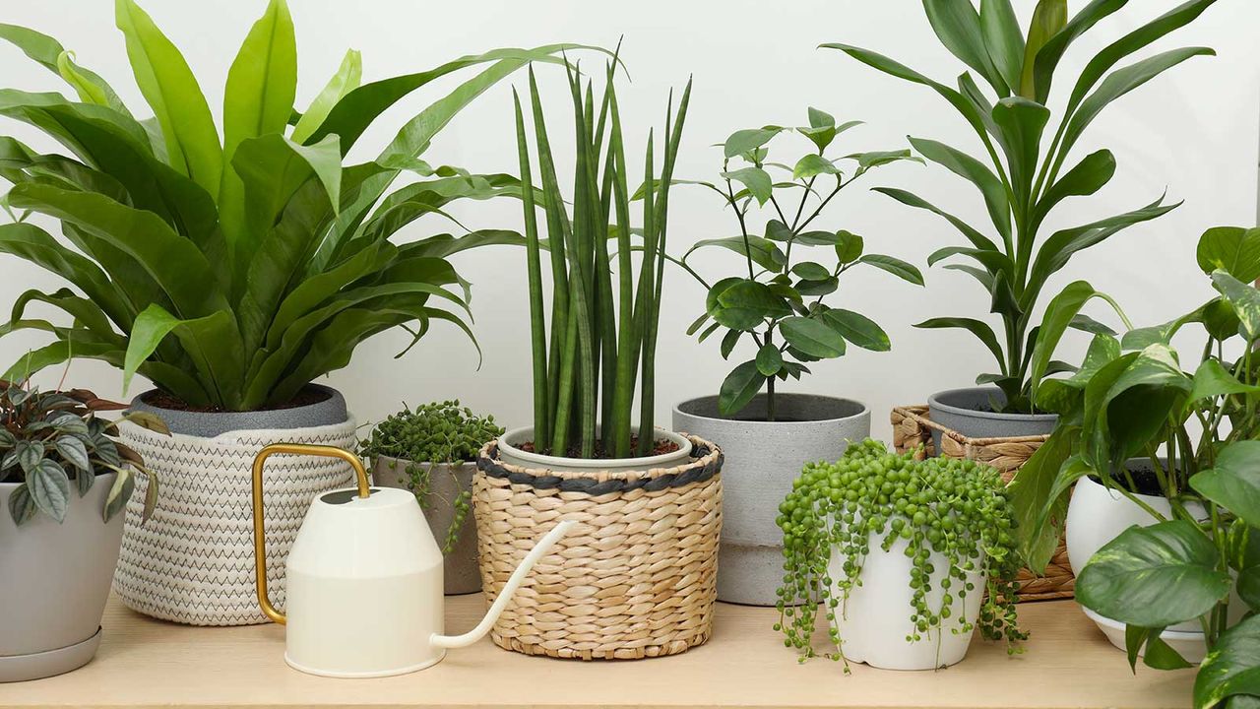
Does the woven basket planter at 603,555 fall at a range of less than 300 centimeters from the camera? Yes
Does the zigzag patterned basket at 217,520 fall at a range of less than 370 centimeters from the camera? Yes
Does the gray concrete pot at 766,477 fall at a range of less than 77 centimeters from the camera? No
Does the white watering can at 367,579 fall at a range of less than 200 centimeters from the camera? Yes
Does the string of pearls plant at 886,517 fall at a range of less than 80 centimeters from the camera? No
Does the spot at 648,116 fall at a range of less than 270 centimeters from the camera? Yes
